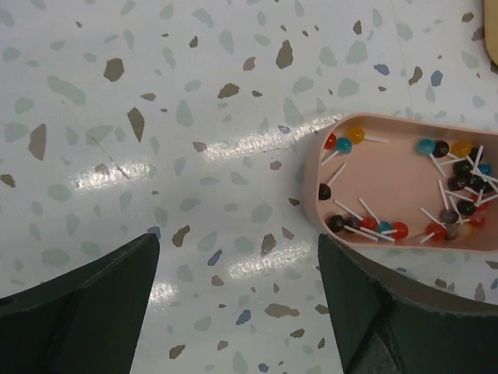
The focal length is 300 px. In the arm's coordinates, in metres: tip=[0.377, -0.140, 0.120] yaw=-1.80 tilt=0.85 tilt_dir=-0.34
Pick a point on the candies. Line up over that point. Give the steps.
Candies: at (460, 167)
Spot straight below the gripper: (225, 218)
Gap right in the picture ≈ 0.213 m
Gap up in the picture ≈ 0.047 m
Picture right, in the arm's axes = (cos(yaw), sin(yaw)) = (cos(-1.80), sin(-1.80)) = (-0.227, -0.974)
Picture up, in the arm's axes = (-sin(yaw), cos(yaw)) = (0.974, -0.227)
Move = gap right * picture right + gap up * picture up = 0.213 * (-0.227, -0.974) + 0.047 * (0.974, -0.227) = (-0.003, -0.218) m
New position = tip + move = (0.377, -0.140) + (-0.003, -0.218) = (0.374, -0.358) m
Distance to move = sqrt((-0.003)^2 + (-0.218)^2) = 0.218 m
Lined up to begin with (within 0.02 m)? 0.218 >= 0.02, so no
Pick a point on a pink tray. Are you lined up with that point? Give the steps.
Pink tray: at (316, 176)
Spot straight below the gripper: (225, 218)
Gap right in the picture ≈ 0.068 m
Gap up in the picture ≈ 0.035 m
Picture right, in the arm's axes = (cos(yaw), sin(yaw)) = (cos(-1.80), sin(-1.80)) = (-0.227, -0.974)
Picture up, in the arm's axes = (-sin(yaw), cos(yaw)) = (0.974, -0.227)
Move = gap right * picture right + gap up * picture up = 0.068 * (-0.227, -0.974) + 0.035 * (0.974, -0.227) = (0.019, -0.074) m
New position = tip + move = (0.377, -0.140) + (0.019, -0.074) = (0.396, -0.214) m
Distance to move = sqrt(0.019^2 + (-0.074)^2) = 0.076 m
Lined up (within 0.02 m)? 0.076 >= 0.02, so no
